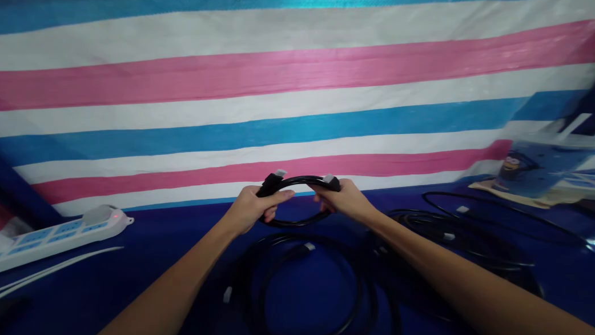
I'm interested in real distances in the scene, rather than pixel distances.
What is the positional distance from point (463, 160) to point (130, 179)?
2.553ft

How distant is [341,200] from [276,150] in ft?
0.639

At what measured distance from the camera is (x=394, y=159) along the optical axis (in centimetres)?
44.0

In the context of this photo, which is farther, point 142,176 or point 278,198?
point 142,176

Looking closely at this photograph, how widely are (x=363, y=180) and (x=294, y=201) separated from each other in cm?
18.1

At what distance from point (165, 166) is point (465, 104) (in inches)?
24.83

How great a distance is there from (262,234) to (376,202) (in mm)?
357

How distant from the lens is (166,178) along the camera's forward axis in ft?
1.308

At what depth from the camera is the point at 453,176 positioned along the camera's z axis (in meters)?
0.489

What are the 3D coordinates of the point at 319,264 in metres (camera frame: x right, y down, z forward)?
(0.029, 0.174, 0.259)

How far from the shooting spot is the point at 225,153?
37.3 cm

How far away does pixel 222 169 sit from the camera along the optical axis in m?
0.405

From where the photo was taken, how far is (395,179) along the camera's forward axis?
0.466 m

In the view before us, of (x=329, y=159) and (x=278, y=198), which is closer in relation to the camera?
(x=278, y=198)

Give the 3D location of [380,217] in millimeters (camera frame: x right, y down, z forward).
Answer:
(111, 90, 265)

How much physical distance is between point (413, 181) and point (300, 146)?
0.995ft

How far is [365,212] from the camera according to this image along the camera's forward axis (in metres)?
0.267

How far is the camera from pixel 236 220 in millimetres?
230

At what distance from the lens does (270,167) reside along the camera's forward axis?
420mm

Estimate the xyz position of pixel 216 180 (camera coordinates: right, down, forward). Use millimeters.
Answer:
(-199, 43, 426)
